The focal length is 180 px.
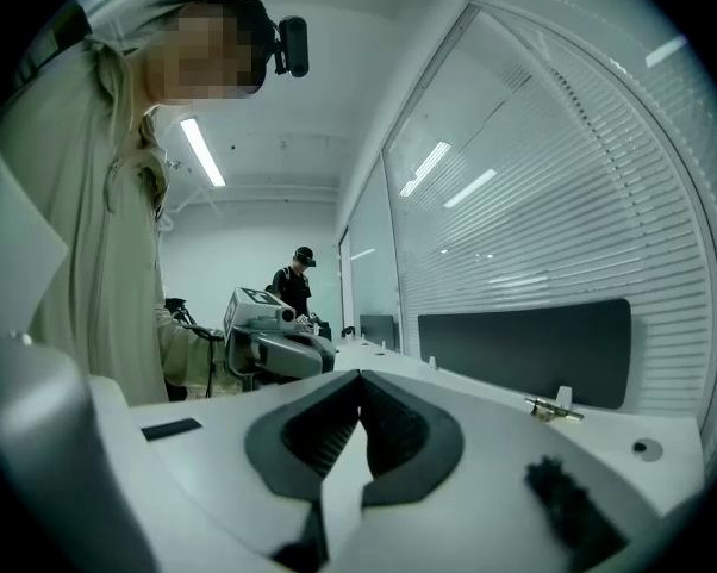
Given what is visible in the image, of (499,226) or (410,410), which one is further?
(499,226)

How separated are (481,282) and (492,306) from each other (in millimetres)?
91

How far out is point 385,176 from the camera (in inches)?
48.06

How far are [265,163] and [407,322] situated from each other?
10.381 ft

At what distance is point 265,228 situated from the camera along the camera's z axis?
292.2 cm

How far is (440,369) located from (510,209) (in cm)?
67.2

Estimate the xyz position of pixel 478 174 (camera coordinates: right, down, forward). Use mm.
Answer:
(441, -408, 518)

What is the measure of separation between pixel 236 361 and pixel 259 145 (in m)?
3.151

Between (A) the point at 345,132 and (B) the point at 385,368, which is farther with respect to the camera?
(A) the point at 345,132

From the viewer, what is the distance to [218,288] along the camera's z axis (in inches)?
103.25

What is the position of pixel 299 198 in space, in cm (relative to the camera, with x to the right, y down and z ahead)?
(-108.2, -160.2, 298.6)

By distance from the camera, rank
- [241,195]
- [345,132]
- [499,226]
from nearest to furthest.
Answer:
[499,226] < [345,132] < [241,195]

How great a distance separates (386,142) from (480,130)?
0.941 meters

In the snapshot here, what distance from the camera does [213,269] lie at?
8.643ft

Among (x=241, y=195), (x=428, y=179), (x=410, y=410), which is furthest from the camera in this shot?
(x=241, y=195)

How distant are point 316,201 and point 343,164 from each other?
90.8 centimetres

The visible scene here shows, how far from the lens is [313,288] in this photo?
9.679 feet

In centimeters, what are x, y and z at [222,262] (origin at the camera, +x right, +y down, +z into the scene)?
(-237.1, -39.2, 268.3)

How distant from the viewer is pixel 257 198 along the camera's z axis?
9.183 feet

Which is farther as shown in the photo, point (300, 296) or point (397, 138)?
point (300, 296)

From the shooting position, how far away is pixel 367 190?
5.332 ft

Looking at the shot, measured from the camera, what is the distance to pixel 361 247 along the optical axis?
1.839 metres

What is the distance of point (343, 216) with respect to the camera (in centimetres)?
259.3
